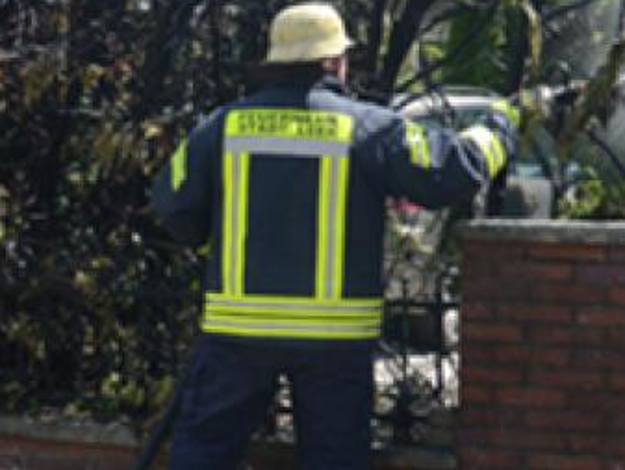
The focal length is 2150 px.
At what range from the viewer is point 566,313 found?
6.65m

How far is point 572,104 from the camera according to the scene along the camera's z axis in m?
7.14

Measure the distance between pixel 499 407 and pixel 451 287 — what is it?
0.57 metres

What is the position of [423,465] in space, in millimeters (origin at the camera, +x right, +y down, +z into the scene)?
(357, 738, 6879)

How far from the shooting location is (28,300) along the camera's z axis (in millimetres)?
7734

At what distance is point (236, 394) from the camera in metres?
6.67

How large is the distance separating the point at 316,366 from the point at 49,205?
1.73m

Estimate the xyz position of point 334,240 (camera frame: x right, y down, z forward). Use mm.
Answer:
(68, 17, 6580)

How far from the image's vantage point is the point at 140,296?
24.9 feet

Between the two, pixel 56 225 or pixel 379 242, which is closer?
pixel 379 242

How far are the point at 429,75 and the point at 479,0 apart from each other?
1.04 ft

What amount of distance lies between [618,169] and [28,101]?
214 centimetres

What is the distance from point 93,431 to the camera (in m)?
7.31

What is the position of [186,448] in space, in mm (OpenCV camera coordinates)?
(-398, 673, 6747)

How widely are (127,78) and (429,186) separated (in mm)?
1677

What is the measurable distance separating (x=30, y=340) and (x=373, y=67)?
1.56 m

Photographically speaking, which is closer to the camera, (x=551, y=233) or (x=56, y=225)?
(x=551, y=233)

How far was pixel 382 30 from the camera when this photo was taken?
7634 millimetres

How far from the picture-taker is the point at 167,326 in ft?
24.8

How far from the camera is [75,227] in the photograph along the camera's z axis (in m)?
7.82
